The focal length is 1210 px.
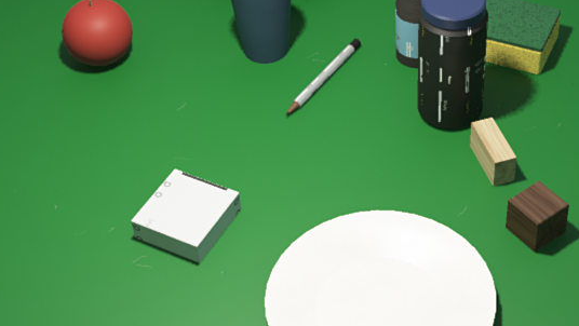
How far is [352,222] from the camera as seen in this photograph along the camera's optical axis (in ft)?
3.828

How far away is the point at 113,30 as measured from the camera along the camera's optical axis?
4.392 ft

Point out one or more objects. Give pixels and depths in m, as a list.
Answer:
- jar [452, 54]: 1.193 m
- plate [380, 302]: 1.114 m
- box [186, 215]: 1.178 m
- cube [537, 216]: 1.125 m

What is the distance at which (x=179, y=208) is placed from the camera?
1.185 metres

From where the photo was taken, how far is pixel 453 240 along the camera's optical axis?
114.2 centimetres

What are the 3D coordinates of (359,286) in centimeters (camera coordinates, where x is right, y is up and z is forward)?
(6.5, -11.6, 112.9)

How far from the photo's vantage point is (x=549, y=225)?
113.3cm

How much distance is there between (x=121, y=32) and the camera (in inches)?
52.98

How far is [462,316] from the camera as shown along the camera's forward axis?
1.088m

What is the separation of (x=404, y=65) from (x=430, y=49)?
14.9cm

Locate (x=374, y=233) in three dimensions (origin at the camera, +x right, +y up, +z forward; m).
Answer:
(0.082, -0.068, 1.162)

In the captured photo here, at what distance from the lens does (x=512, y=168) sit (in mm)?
1201

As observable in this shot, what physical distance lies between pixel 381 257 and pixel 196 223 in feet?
0.597

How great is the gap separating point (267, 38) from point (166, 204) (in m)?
0.250
